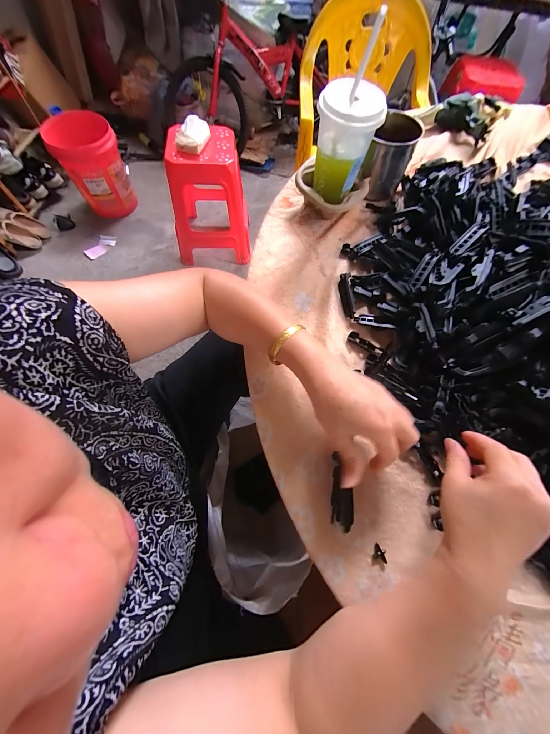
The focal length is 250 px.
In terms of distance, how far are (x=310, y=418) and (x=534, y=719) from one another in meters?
0.314

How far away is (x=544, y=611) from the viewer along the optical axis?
24.5 centimetres

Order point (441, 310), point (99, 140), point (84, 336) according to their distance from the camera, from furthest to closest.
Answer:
point (99, 140) → point (441, 310) → point (84, 336)

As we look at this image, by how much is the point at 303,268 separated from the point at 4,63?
1.667m

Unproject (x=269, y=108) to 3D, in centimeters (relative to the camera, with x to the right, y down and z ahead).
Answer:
(-3.6, -156.8, 154.0)

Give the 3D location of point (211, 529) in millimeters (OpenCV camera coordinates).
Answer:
(-122, 313, 490)

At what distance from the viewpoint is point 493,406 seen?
286 mm

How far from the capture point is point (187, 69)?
132.6 centimetres

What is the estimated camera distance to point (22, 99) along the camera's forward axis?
107.5 cm

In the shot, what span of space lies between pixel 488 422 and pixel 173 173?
1.240 m

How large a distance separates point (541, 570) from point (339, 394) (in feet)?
0.902

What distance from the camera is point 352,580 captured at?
10.10 inches

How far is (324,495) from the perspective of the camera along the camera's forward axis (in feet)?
0.912

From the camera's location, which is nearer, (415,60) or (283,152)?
(415,60)

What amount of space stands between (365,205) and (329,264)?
5.85 inches

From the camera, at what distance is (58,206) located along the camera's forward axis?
4.397ft

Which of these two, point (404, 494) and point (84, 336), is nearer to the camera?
point (84, 336)

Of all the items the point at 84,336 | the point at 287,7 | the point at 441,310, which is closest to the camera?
the point at 84,336

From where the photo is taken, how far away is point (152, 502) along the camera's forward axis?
11.74 inches

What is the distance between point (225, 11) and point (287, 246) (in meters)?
1.609

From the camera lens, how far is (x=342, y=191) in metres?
0.401

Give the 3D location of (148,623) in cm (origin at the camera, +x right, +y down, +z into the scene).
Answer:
(-10.6, 21.5, 21.3)

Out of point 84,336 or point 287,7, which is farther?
point 287,7
